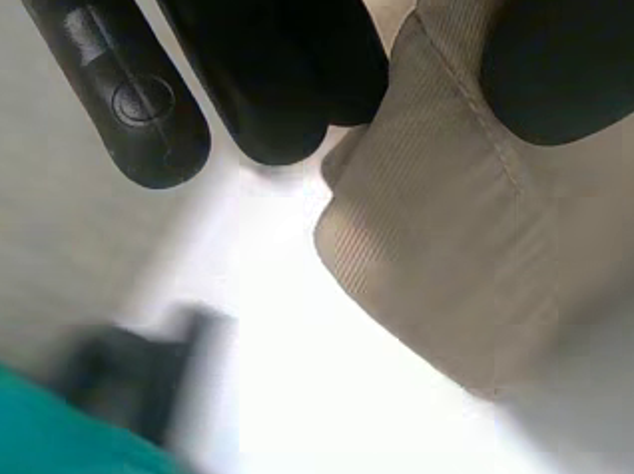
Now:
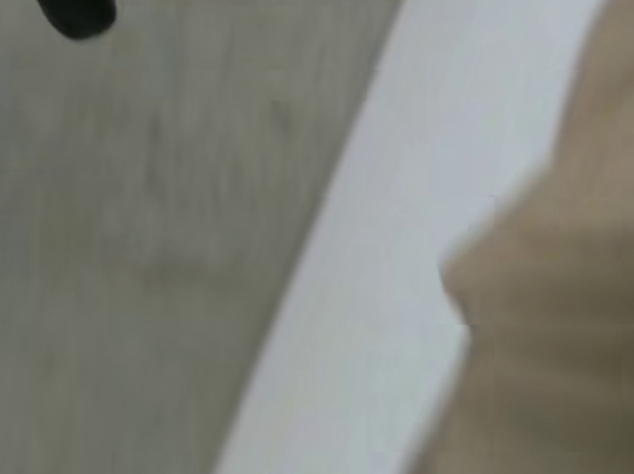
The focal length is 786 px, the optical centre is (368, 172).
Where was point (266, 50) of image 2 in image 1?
out of view
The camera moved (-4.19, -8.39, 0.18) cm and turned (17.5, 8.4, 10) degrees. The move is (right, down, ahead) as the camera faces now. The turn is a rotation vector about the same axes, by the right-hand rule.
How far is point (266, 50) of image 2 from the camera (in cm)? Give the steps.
Same point in image 1: out of view, so can't triangulate
Depth by eye ≈ 75.0 cm
